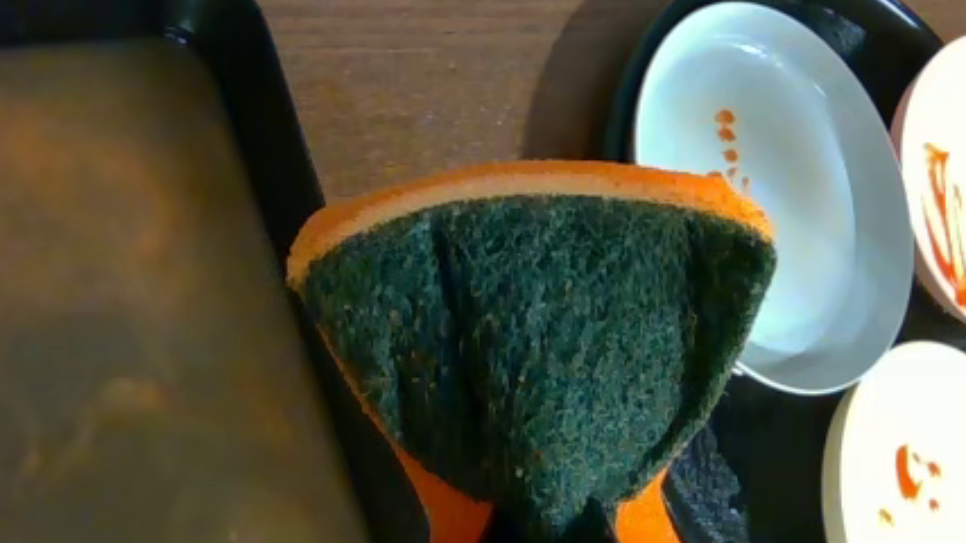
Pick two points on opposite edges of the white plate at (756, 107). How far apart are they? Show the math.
Real size ≈ 18.6 cm
Edges: (693, 13), (872, 364)
Size in the image = √((872 − 693)² + (364 − 13)²) = 394 px
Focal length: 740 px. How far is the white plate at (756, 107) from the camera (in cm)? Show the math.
Depth = focal length × real size / size in the image = 740 × 18.6 / 394 = 34.9 cm
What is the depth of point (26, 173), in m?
0.20
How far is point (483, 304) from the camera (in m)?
0.08
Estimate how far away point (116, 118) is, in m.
0.22
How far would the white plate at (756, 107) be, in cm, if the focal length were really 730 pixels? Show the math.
Depth = focal length × real size / size in the image = 730 × 18.6 / 394 = 34.5 cm
